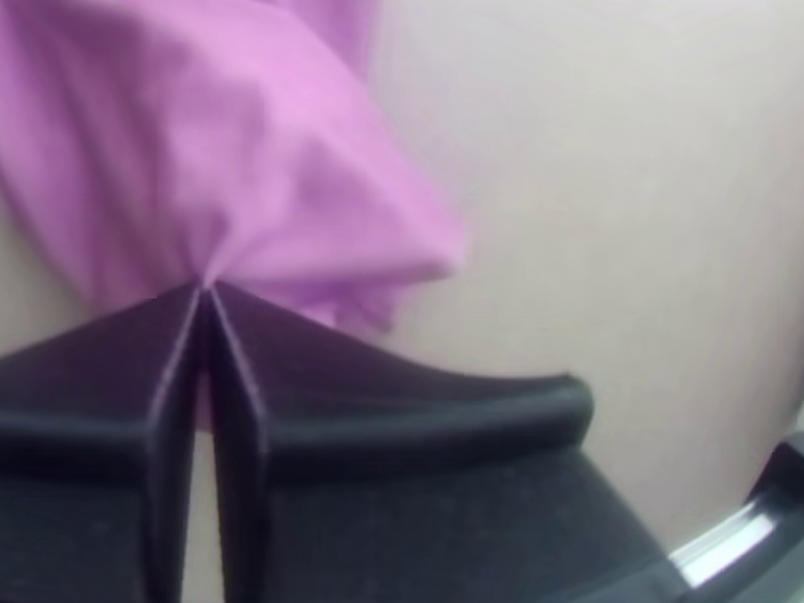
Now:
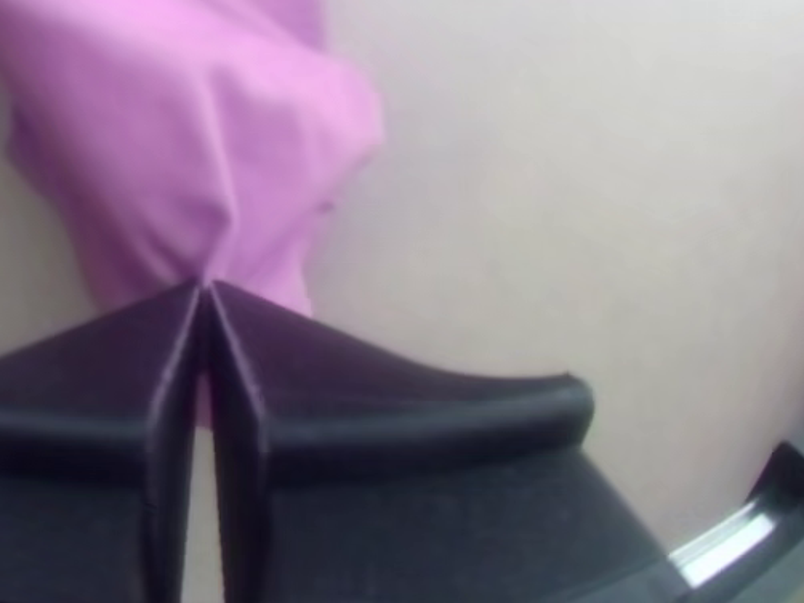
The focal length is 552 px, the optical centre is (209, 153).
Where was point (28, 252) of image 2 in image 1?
out of view
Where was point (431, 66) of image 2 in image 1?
[389, 3]
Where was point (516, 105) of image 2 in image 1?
[476, 39]
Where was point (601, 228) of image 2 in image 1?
[572, 163]
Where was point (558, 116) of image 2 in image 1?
[520, 50]
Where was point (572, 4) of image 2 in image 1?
out of view
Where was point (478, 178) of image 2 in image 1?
[440, 113]
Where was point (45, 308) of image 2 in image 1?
[14, 262]
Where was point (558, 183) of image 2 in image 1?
[524, 117]
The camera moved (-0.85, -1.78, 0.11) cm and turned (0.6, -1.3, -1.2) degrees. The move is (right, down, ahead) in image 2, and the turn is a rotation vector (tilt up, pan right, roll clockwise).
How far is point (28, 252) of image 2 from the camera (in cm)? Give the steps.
In image 1: out of view, so can't triangulate
Depth by eye: about 21.1 cm
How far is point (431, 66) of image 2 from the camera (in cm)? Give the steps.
In image 1: (389, 3)
Lens distortion: too large to triangulate
Depth by eye: about 17.0 cm
